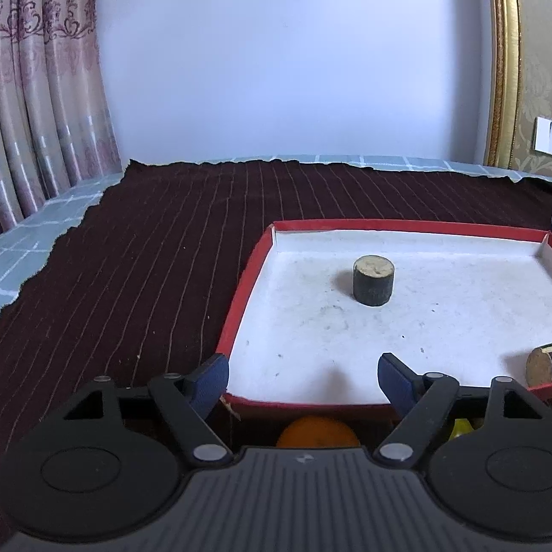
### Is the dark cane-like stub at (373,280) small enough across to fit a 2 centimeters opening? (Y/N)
N

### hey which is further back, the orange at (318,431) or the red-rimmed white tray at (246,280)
The red-rimmed white tray

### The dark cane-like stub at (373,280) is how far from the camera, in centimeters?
23.3 centimeters

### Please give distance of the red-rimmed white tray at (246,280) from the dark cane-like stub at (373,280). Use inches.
3.7 inches

